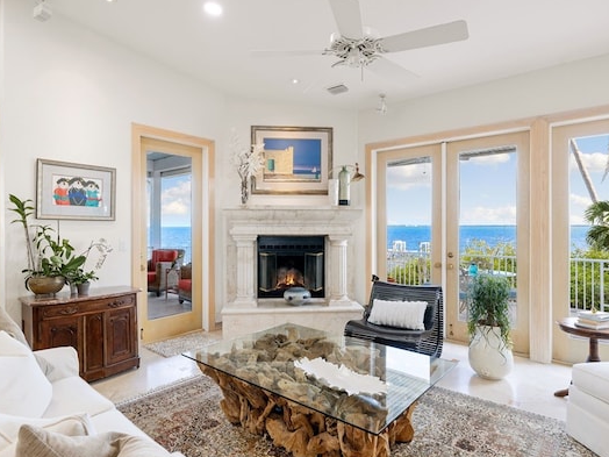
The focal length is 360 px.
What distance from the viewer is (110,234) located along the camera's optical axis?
3.53 metres

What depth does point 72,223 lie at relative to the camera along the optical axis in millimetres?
3277

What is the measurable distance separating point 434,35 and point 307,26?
1.35 m

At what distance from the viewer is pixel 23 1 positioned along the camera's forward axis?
2961mm

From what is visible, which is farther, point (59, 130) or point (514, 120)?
point (514, 120)

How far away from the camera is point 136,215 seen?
12.3ft

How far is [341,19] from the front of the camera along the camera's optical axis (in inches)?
77.7

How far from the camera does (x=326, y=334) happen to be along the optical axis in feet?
9.37

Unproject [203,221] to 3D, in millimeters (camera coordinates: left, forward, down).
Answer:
(1267, 4548, -85)

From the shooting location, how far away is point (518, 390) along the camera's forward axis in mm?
2957

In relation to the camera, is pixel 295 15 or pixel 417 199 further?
pixel 417 199

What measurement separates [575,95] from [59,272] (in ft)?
16.0

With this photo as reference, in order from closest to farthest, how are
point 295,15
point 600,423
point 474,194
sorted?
point 600,423 → point 295,15 → point 474,194

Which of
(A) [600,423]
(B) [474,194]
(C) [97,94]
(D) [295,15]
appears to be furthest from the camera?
(B) [474,194]

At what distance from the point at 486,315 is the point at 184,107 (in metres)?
3.84

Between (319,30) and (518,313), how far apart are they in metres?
3.52

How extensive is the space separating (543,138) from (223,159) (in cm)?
358

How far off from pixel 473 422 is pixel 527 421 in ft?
1.21

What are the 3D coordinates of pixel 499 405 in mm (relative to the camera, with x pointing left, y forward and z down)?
(-1429, 2640, 1298)

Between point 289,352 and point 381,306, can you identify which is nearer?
point 289,352

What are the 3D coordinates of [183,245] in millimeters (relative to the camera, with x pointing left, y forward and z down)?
(1509, 4480, 219)

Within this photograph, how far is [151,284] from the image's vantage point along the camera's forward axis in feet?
13.6

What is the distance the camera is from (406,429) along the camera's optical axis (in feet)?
6.93
